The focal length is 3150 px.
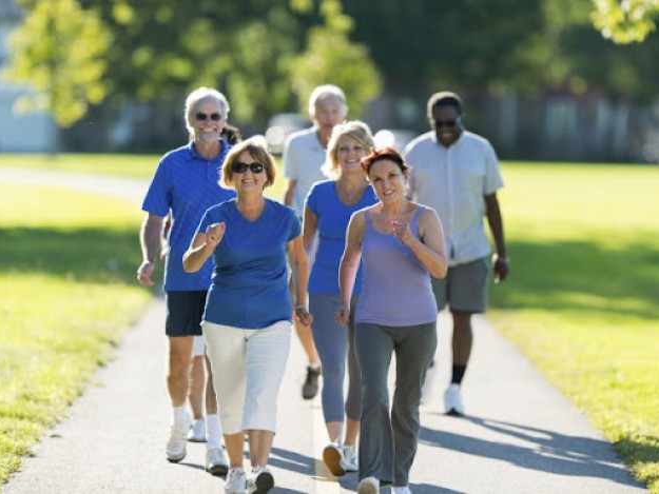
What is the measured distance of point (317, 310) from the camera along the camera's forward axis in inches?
640

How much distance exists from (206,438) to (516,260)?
32.5 m

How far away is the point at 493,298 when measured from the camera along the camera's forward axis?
37.9 meters

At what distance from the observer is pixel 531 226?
66691 mm

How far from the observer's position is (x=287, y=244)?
14867 mm

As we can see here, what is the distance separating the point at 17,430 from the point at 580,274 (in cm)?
2850

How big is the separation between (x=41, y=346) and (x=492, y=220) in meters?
6.35

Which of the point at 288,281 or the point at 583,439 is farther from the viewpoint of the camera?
the point at 583,439

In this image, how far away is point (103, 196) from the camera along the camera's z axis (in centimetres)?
7850

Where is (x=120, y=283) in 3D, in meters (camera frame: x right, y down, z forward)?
(-2.51, 0.44, 37.87)

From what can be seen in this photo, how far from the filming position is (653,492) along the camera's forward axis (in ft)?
49.8

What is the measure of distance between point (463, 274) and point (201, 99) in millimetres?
4787

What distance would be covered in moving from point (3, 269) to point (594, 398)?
69.3 ft

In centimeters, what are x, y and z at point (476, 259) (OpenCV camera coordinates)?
(96, 8, 2055)

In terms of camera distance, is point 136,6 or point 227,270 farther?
point 136,6

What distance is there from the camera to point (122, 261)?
147 ft

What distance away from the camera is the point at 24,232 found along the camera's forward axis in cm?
5600

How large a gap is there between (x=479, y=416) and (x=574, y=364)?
207 inches

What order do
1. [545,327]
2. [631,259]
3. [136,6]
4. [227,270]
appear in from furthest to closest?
[136,6], [631,259], [545,327], [227,270]

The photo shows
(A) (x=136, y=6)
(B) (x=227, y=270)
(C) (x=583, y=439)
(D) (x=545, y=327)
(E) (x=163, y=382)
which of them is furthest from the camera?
(A) (x=136, y=6)

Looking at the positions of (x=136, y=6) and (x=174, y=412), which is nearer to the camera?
(x=174, y=412)

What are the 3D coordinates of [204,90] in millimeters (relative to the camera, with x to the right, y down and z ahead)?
(-654, -819, 16421)

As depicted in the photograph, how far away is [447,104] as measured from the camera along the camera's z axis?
1983 cm
